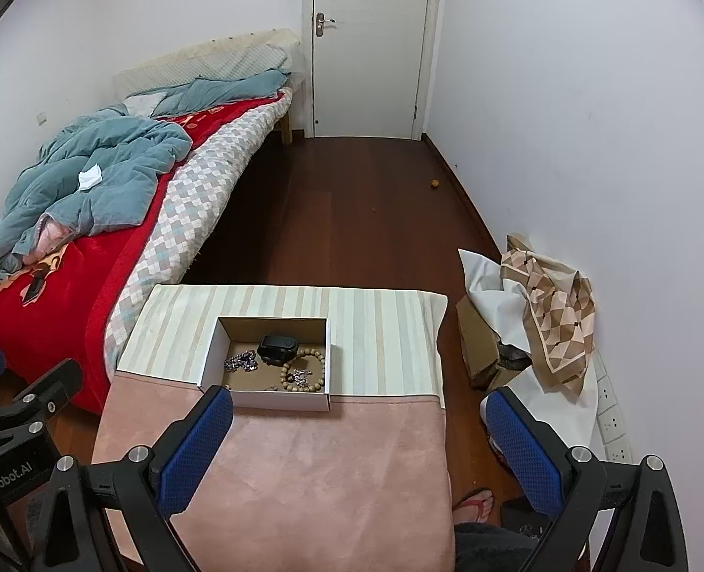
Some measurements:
<question>Is the spot at pixel (413, 175) nearer to the point the photo was taken from than the spot at pixel (144, 295)? (Y/N)</question>
<answer>N</answer>
<question>the depth at the spot at pixel (138, 348)? (in mm) Digits only.</question>
<answer>473</answer>
<question>How far back from the lens is the spot at pixel (380, 503)? (in mm) Digits only.</question>
<answer>333</answer>
<question>hey which is further back, the spot at pixel (275, 197) or the spot at pixel (190, 524)</question>
<answer>spot at pixel (275, 197)</answer>
<question>What distance is the spot at pixel (293, 529) from the camera at? (in mm) Digits only.</question>
<answer>302</answer>
<question>Could you work out the distance between the spot at pixel (190, 524) and the spot at pixel (413, 175)? (in mm) Digits only.</question>
<answer>2013</answer>
